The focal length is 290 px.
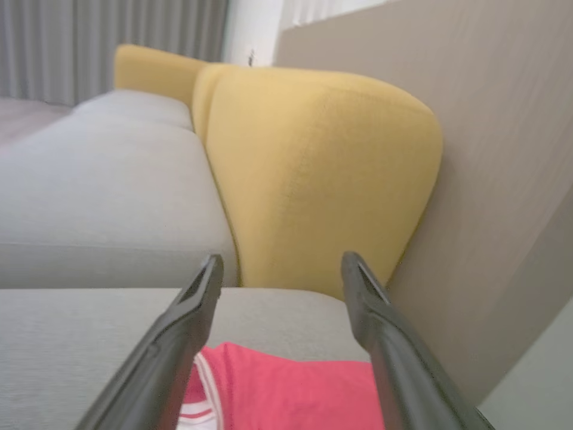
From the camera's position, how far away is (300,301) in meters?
0.424

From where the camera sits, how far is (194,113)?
6.393ft

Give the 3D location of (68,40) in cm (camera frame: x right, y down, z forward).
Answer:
(-210.7, -168.6, 283.3)

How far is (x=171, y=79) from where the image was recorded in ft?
8.009

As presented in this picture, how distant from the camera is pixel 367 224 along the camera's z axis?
0.531 metres

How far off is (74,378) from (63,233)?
12.80 inches

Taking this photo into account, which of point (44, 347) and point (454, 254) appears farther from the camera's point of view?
point (454, 254)

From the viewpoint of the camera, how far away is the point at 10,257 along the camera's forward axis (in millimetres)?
422

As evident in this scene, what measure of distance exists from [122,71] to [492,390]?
2.912m

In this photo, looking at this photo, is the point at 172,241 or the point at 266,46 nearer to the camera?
the point at 172,241

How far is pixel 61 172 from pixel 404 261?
2.475ft

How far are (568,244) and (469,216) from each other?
0.462 ft

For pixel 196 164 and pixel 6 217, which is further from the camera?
pixel 196 164

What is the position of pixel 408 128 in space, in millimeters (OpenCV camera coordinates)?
(194, -137, 486)

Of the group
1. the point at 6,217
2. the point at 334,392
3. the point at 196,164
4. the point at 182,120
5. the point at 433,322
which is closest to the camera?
the point at 334,392

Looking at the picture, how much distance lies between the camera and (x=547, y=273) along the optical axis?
0.458 metres

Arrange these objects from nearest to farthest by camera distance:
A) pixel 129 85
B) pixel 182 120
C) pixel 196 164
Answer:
pixel 196 164
pixel 182 120
pixel 129 85

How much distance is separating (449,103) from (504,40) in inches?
4.76

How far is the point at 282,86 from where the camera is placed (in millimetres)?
590

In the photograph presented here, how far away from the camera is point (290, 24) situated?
1.568 meters

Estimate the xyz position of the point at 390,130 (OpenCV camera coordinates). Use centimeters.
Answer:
(16.1, -13.1, 47.4)

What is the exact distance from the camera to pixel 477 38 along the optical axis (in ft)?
1.774

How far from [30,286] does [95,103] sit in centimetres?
148.1
